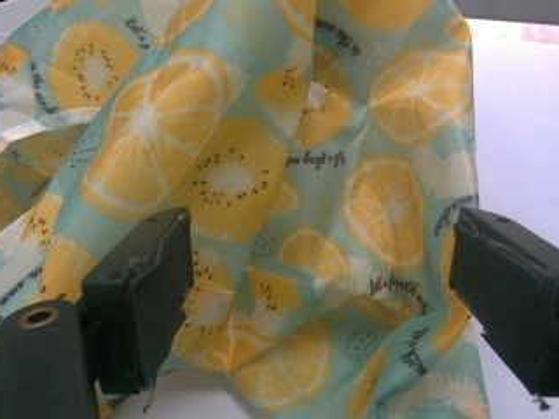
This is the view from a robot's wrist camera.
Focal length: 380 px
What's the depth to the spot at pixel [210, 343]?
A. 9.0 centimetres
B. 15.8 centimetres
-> B.
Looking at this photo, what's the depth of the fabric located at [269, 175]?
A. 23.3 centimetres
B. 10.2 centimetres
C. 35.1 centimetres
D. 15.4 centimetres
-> D.
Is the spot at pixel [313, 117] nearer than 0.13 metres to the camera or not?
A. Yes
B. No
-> B.
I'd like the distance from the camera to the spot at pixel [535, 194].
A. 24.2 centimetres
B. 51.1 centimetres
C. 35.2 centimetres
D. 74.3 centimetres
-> A.
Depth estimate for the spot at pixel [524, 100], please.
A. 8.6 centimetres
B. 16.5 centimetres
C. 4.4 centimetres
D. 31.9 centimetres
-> D.
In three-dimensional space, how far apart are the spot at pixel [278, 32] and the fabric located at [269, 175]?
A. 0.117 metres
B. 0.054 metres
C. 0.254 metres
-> B.
